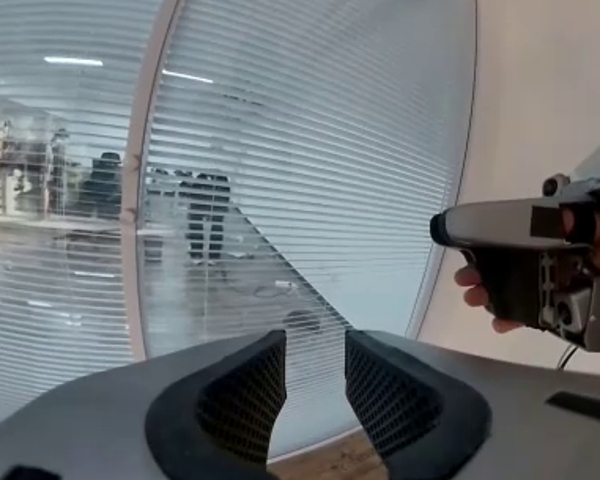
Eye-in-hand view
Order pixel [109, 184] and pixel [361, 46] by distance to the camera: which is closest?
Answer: Pixel [109, 184].
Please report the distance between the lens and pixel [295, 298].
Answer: 70.3 centimetres or so.
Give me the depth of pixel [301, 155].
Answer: 58.4 centimetres or so.
